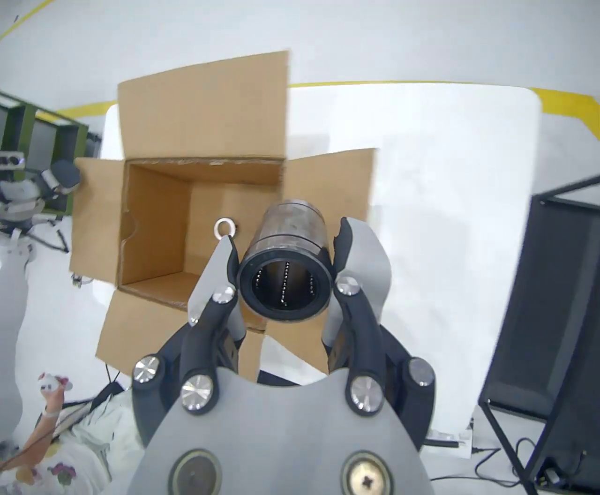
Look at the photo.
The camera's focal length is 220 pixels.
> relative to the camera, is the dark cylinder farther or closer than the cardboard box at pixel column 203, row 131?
closer
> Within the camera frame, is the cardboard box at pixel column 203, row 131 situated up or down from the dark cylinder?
up
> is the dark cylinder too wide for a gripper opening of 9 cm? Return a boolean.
false
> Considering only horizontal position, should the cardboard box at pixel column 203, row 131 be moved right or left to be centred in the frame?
right
